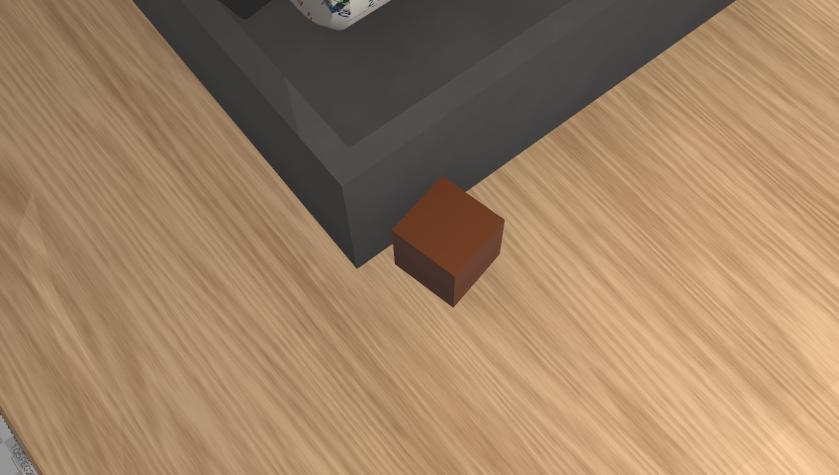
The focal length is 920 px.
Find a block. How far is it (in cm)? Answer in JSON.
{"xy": [447, 240], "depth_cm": 38.0}
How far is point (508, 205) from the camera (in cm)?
42.5
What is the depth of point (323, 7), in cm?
43.4
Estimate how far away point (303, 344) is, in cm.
39.6
